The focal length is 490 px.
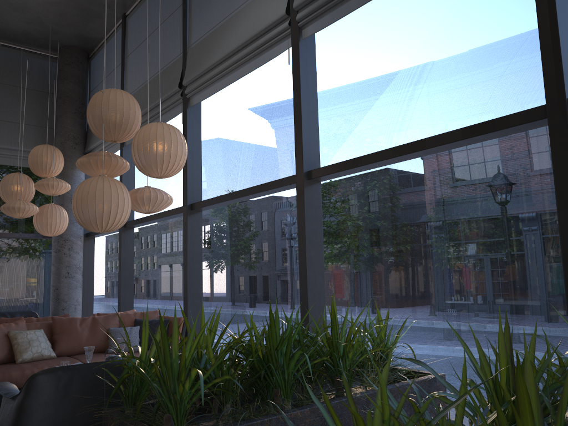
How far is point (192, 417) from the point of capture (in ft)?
8.19

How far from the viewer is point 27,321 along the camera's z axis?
5.47 meters

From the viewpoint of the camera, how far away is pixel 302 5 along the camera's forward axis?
13.9ft

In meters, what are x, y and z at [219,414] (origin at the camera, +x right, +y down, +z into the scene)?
(-0.34, 1.07, 2.61)

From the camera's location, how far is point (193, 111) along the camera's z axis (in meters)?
5.93

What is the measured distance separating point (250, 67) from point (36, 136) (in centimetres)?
554

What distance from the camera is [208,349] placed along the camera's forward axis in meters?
2.30

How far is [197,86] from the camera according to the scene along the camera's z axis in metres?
5.67

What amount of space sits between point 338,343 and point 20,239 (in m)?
8.78

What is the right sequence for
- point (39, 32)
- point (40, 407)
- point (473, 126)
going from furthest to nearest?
point (39, 32) > point (473, 126) > point (40, 407)

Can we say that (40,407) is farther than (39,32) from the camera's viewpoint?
No

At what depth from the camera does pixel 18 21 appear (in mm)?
7909

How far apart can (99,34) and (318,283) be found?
661cm

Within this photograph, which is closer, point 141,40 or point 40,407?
point 40,407

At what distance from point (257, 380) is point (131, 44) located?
646 cm

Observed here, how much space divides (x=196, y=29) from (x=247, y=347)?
4508mm

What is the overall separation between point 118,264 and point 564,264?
6187 millimetres

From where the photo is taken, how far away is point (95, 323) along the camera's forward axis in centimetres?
540

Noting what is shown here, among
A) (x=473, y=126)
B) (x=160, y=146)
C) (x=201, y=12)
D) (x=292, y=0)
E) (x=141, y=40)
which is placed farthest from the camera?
(x=141, y=40)

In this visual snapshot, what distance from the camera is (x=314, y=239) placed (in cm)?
412

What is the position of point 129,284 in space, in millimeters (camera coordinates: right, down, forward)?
(-2289, 1056, 7287)

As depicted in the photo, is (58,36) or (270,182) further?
(58,36)

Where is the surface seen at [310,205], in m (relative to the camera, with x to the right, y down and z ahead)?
(0.22, -0.06, 4.13)
